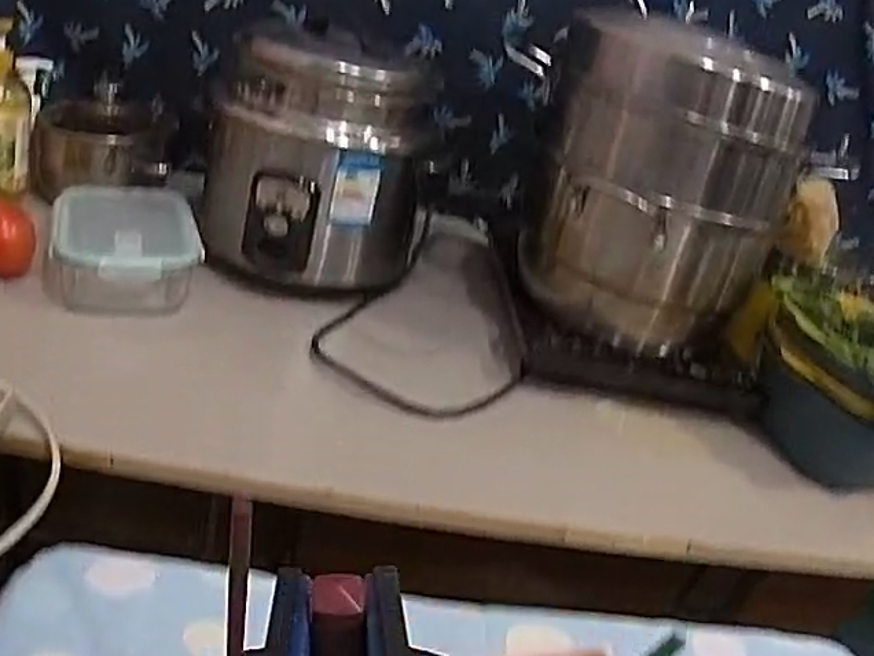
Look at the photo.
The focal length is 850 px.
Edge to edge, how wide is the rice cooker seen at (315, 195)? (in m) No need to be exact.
0.23
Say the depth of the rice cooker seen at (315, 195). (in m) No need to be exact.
0.84
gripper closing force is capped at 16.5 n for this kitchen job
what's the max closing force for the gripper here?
16.5 n
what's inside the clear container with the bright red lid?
the lid is pale mint green, not red, and the container looks empty
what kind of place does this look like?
a home kitchen or cooking area
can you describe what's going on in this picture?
a pale countertop holds a row of kitchen things, including a silver electric cooker, a tall stacked metal pot, a clear food container and a dark tub with greens in it. behind them is a dark blue backdrop with a light blue pattern, and a pale blue spotted surface with the gripper over it is at the bottom.
